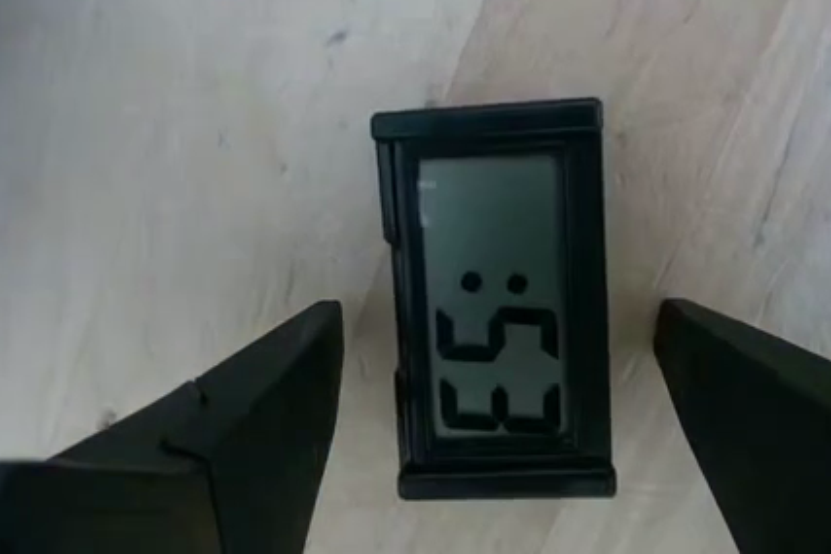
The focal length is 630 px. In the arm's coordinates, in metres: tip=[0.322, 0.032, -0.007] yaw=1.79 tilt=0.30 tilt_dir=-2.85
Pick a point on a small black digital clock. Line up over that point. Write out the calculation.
Small black digital clock: pixel (495, 321)
Spot straight below the gripper: (499, 320)
Error right in the image ≈ -0.002 m
Error up in the image ≈ 0.001 m
Image right, in the arm's axes = (cos(yaw), sin(yaw)) = (cos(1.79), sin(1.79)) = (-0.217, 0.976)
Image up, in the arm's axes = (-sin(yaw), cos(yaw)) = (-0.976, -0.217)
Move = error right × image right + error up × image up = -0.002 × (-0.217, 0.976) + 0.001 × (-0.976, -0.217) = (-0.001, -0.002) m
New position = tip + move = (0.322, 0.032) + (-0.001, -0.002) = (0.321, 0.030) m
Distance to move = √((-0.001)² + (-0.002)²) = 0.002 m
Lined up before the move (within 0.02 m)? 0.002 < 0.02, so yes
